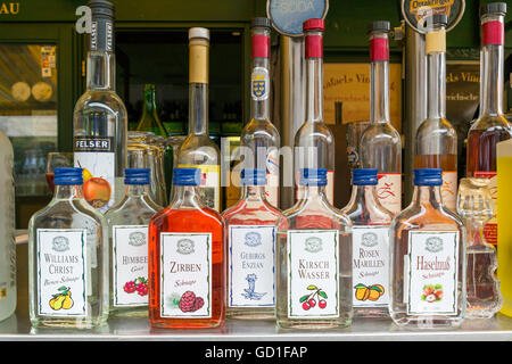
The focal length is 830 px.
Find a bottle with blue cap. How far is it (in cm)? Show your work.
Pixel: (68, 258)
Edges: (67, 168), (68, 327)
Size in the image = √((68 − 67)² + (327 − 168)²) = 159 px
True size ≈ 16.8 cm
Distance from the camera = focal length × true size ÷ size in the image = 830 × 16.8 ÷ 159 = 87.7 cm
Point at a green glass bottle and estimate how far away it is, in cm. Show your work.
Pixel: (150, 114)
Edges: (147, 84), (155, 134)
Size in the image = √((155 − 147)² + (134 − 84)²) = 51 px
True size ≈ 9.6 cm
Distance from the camera = focal length × true size ÷ size in the image = 830 × 9.6 ÷ 51 = 156.2 cm
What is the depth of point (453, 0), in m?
1.04
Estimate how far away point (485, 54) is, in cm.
99.0
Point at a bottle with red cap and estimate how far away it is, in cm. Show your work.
Pixel: (380, 125)
Edges: (376, 23), (394, 214)
Size in the image = √((394 − 376)² + (214 − 23)²) = 192 px
True size ≈ 23.0 cm
Distance from the camera = focal length × true size ÷ size in the image = 830 × 23.0 ÷ 192 = 99.4 cm
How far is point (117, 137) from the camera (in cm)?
100.4
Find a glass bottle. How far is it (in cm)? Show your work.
Pixel: (437, 123)
Edges: (432, 16), (451, 209)
Size in the image = √((451 − 432)² + (209 − 16)²) = 194 px
True size ≈ 23.0 cm
Distance from the camera = focal length × true size ÷ size in the image = 830 × 23.0 ÷ 194 = 98.4 cm
